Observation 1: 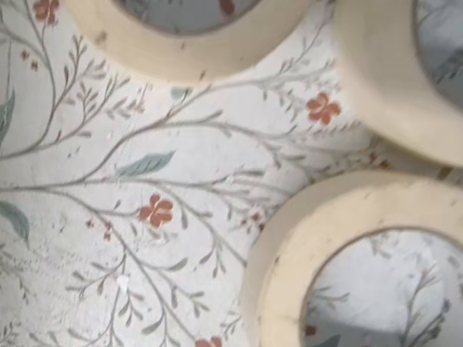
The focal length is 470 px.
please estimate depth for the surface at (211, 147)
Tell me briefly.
About 23.7 cm.
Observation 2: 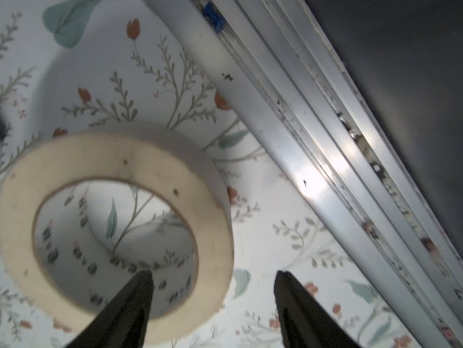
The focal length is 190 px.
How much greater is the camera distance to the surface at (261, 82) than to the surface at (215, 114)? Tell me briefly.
Approximately 2.2 cm.
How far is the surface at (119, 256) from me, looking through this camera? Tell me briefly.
13.4 cm from the camera.
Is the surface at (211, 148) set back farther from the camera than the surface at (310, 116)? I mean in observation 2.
No
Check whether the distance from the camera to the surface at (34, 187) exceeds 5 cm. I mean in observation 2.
Yes
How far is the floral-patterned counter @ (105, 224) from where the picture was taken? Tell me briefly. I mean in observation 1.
Estimated at 23.2 cm.
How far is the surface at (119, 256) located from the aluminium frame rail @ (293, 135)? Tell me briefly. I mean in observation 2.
Around 14.7 cm.
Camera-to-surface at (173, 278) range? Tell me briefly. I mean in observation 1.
Maybe 24.1 cm.
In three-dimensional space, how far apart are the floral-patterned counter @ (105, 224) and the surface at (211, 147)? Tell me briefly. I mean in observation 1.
About 6.4 cm, straight-line.
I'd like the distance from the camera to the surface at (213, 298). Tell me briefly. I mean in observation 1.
Looks like 24.5 cm.
